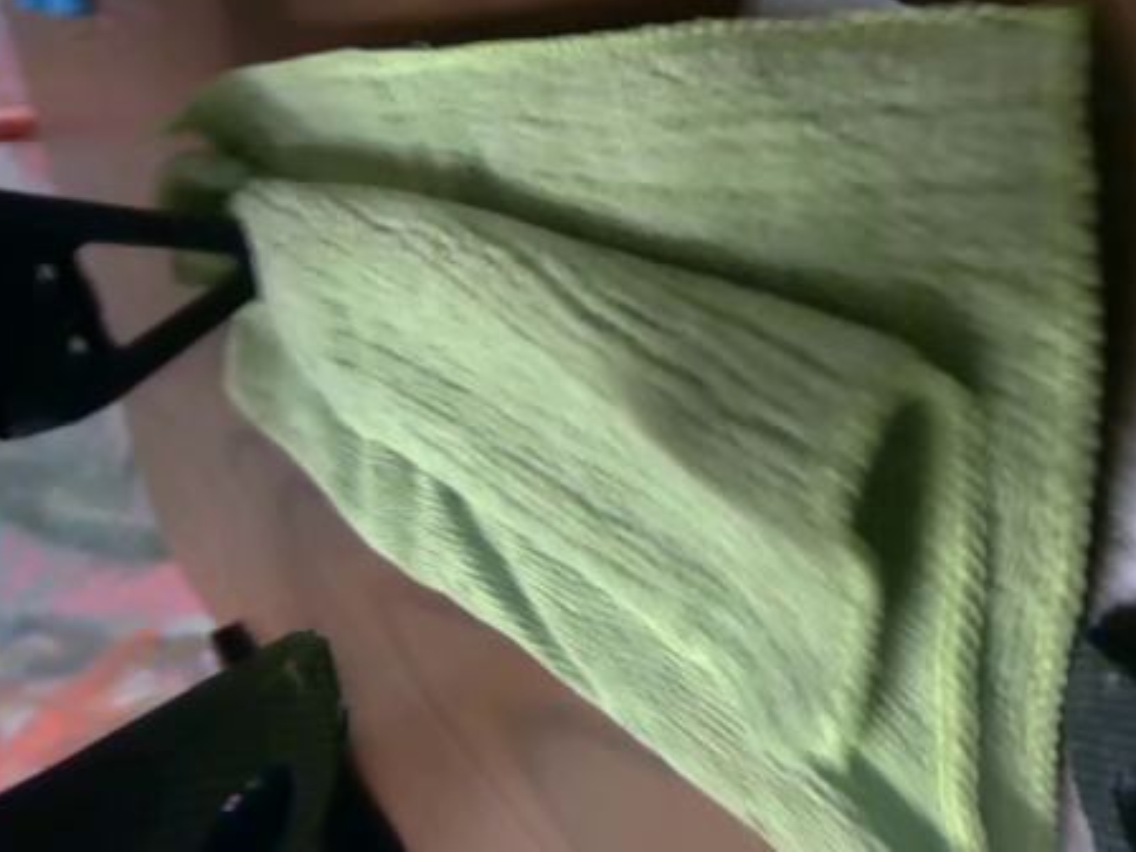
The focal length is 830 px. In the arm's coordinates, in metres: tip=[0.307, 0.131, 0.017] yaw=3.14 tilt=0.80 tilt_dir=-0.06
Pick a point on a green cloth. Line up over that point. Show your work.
Green cloth: at (665, 348)
Going straight down, the gripper lands at: (812, 613)
Error right in the image ≈ -0.028 m
Error up in the image ≈ 0.029 m
Image right, in the arm's axes = (cos(yaw), sin(yaw)) = (cos(3.14), sin(3.14)) = (-1.000, 0.002)
Image up, in the arm's axes = (-sin(yaw), cos(yaw)) = (-0.002, -1.000)
Move = error right * image right + error up * image up = -0.028 * (-1.000, 0.002) + 0.029 * (-0.002, -1.000) = (0.028, -0.029) m
New position = tip + move = (0.307, 0.131) + (0.028, -0.029) = (0.335, 0.102) m
Distance to move = sqrt(0.028^2 + (-0.029)^2) = 0.040 m
Lined up to begin with (within 0.02 m)? 0.040 >= 0.02, so no
